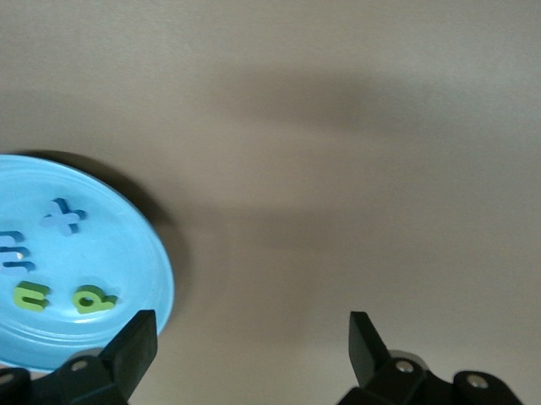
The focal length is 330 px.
Please report the distance between the fingertips and the blue plate at x=156, y=262.
13.6 centimetres
